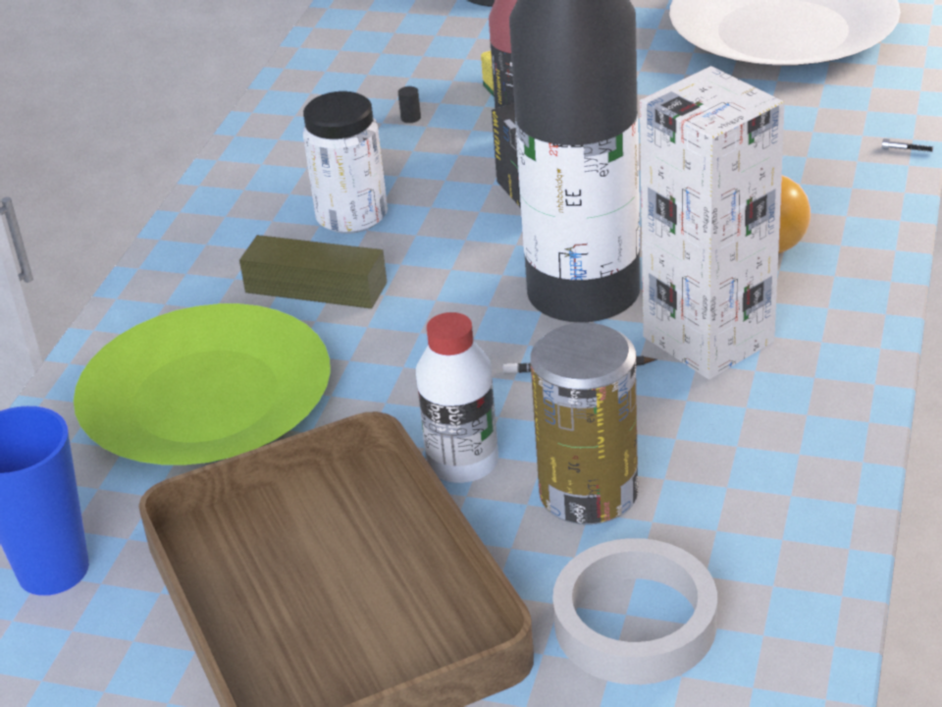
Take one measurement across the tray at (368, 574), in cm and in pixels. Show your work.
Physical size ≈ 18.7 cm
Edges: (188, 636), (478, 537)
Apparent size = √((478 − 188)² + (636 − 537)²) = 306 px
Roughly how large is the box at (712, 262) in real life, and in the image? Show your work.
Physical size ≈ 21.9 cm
Edges: (712, 67), (712, 376)
Apparent size = 376 − 67 = 309 px
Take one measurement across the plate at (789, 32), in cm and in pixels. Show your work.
Physical size ≈ 19.1 cm
Edges: (679, 32), (889, 32)
Apparent size = 889 − 679 = 210 px
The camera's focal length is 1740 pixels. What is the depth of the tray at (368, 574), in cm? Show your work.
Distance = focal length × physical size / apparent size = 1740 × 18.7 / 306 = 106.3 cm
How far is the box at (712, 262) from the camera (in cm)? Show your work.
Distance = focal length × physical size / apparent size = 1740 × 21.9 / 309 = 123.3 cm
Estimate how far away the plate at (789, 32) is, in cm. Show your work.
Distance = focal length × physical size / apparent size = 1740 × 19.1 / 210 = 158.3 cm
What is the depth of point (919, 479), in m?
2.360
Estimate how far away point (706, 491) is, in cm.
115.5
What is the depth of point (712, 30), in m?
1.650
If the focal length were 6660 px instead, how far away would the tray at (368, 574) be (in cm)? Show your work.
Distance = focal length × physical size / apparent size = 6660 × 18.7 / 306 = 407.0 cm
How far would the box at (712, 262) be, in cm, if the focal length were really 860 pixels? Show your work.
Distance = focal length × physical size / apparent size = 860 × 21.9 / 309 = 61.0 cm
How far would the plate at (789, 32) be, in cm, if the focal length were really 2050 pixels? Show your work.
Distance = focal length × physical size / apparent size = 2050 × 19.1 / 210 = 186.5 cm
